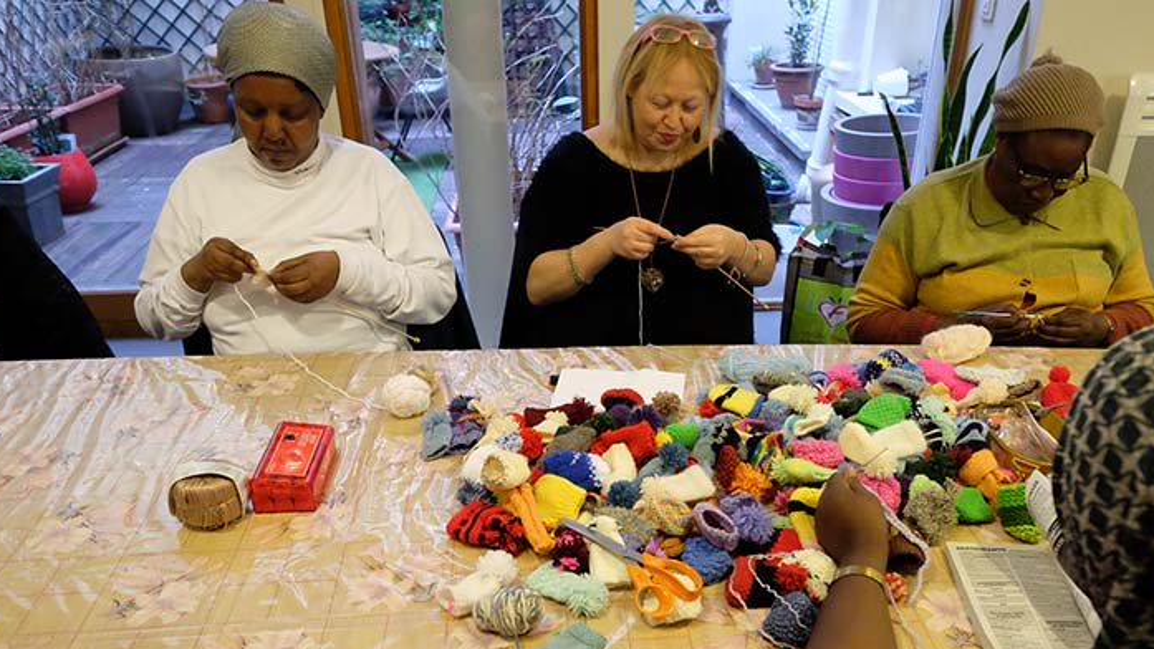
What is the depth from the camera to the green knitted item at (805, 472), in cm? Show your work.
Opposite edges: (770, 467), (833, 472)
True size across the view ≈ 9.3 cm
Size in the image = √((833 - 770)² + (472 - 467)²) = 63 px
Focal length ≈ 850 px
Distance from the camera = focal length · true size / size in the image = 850 · 9.3 / 63 = 125.5 cm
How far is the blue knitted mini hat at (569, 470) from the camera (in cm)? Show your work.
Opposite edges: (543, 457), (601, 482)
True size across the view ≈ 9.4 cm
Size in the image = √((601 - 543)² + (482 - 457)²) = 63 px
Distance from the camera = focal length · true size / size in the image = 850 · 9.4 / 63 = 126.8 cm
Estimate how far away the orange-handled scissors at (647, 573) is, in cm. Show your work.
Opposite edges: (562, 525), (703, 582)
True size across the view ≈ 19.4 cm
Size in the image = √((703 - 562)² + (582 - 525)²) = 152 px
Distance from the camera = focal length · true size / size in the image = 850 · 19.4 / 152 = 108.5 cm
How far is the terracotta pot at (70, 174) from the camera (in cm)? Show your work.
Opposite edges: (58, 141), (92, 204)
True size across the view ≈ 28.0 cm
Size in the image = √((92 - 58)² + (204 - 141)²) = 72 px
Distance from the camera = focal length · true size / size in the image = 850 · 28.0 / 72 = 330.6 cm
